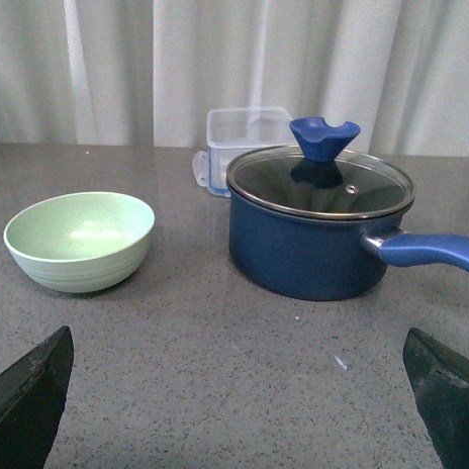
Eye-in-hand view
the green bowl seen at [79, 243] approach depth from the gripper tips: 289 mm
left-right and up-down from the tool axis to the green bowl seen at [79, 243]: left 132 mm and down 136 mm
